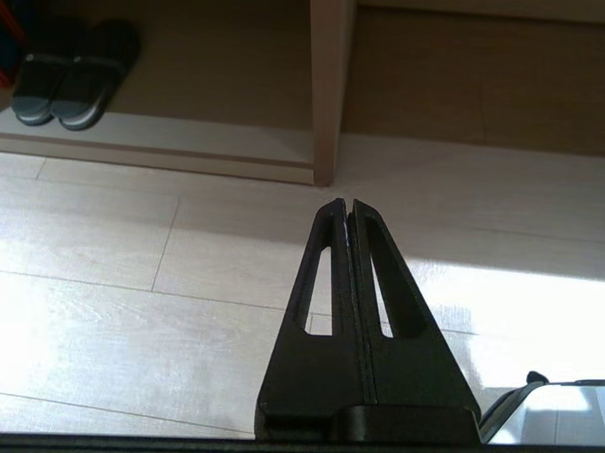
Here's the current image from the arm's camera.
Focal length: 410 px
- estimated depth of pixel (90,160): 84.9 centimetres
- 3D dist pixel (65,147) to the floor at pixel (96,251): 22.2 centimetres
